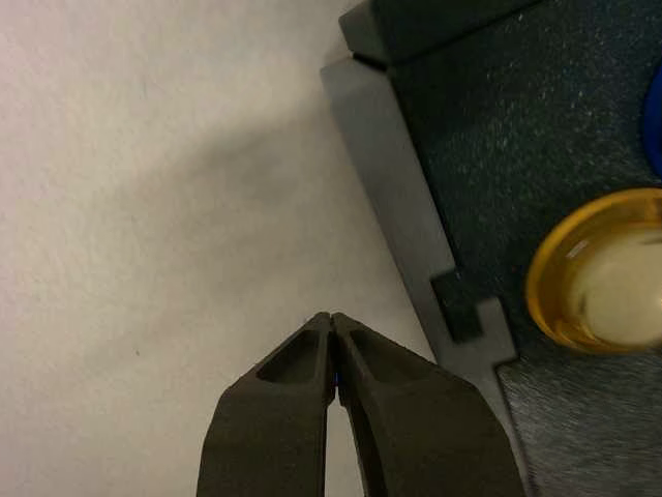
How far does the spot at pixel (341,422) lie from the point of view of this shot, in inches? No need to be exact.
9 inches.
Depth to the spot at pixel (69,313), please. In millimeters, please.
190 millimeters.
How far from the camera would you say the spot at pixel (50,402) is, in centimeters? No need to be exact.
21 centimeters.
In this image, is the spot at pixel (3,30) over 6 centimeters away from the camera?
Yes.
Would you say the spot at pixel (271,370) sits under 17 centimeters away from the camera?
Yes.
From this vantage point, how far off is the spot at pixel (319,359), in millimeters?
100 millimeters.
